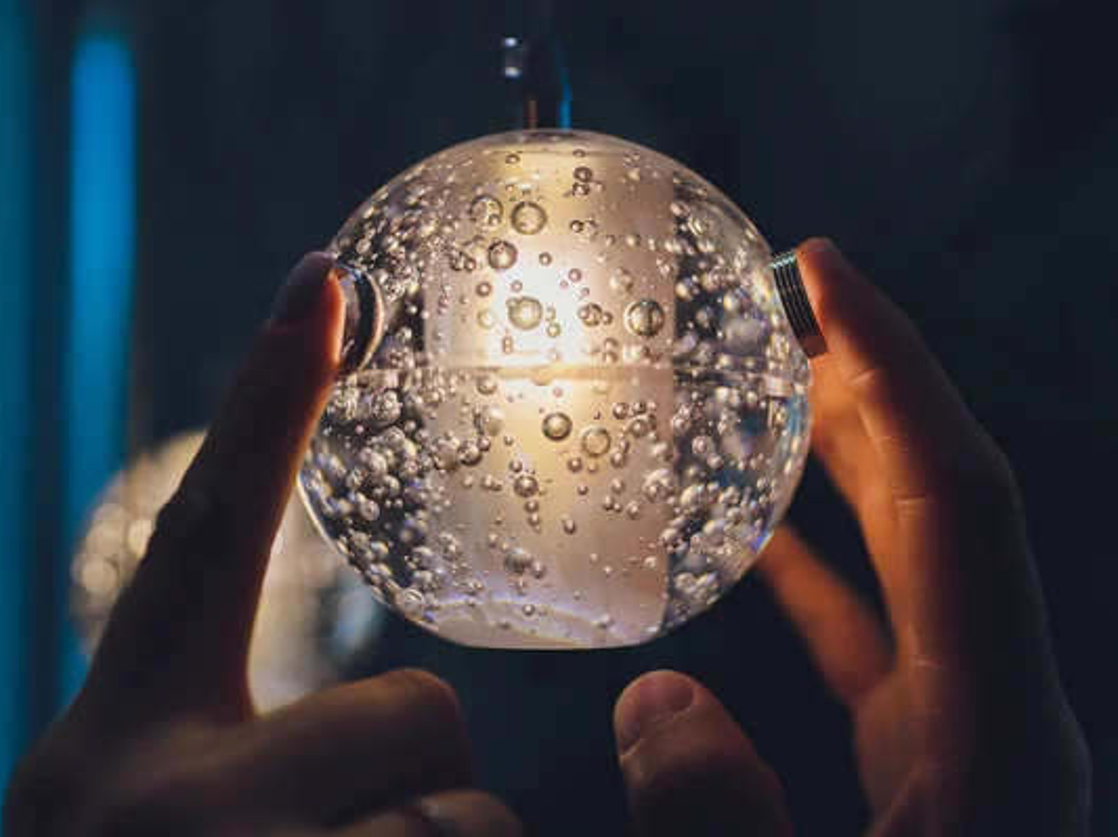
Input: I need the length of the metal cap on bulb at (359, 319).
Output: Physically, the metal cap on bulb at (359, 319) is about 19mm in length.
